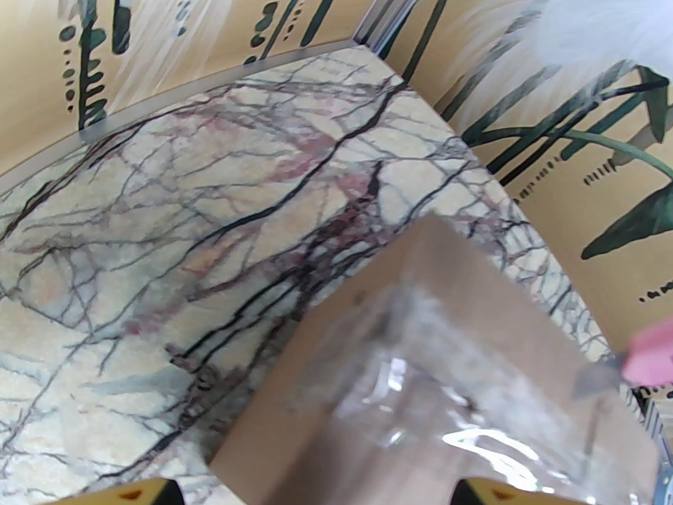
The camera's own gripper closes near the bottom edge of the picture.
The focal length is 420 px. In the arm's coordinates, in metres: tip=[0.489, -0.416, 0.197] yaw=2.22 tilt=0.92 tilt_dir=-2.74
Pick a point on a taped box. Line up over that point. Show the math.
Taped box: at (429, 394)
Going straight down, the gripper lands at: (272, 483)
Gap right in the image ≈ 0.048 m
Gap up in the image ≈ 0.027 m
Image right, in the arm's axes = (cos(yaw), sin(yaw)) = (cos(2.22), sin(2.22)) = (-0.605, 0.797)
Image up, in the arm's axes = (-sin(yaw), cos(yaw)) = (-0.797, -0.605)
Move = gap right × image right + gap up × image up = 0.048 × (-0.605, 0.797) + 0.027 × (-0.797, -0.605) = (-0.051, 0.022) m
Target = tip + move = (0.489, -0.416) + (-0.051, 0.022) = (0.438, -0.394) m
Length of the move = √((-0.051)² + 0.022²) = 0.056 m
Lined up already (within 0.02 m)? 0.056 ≥ 0.02, so no
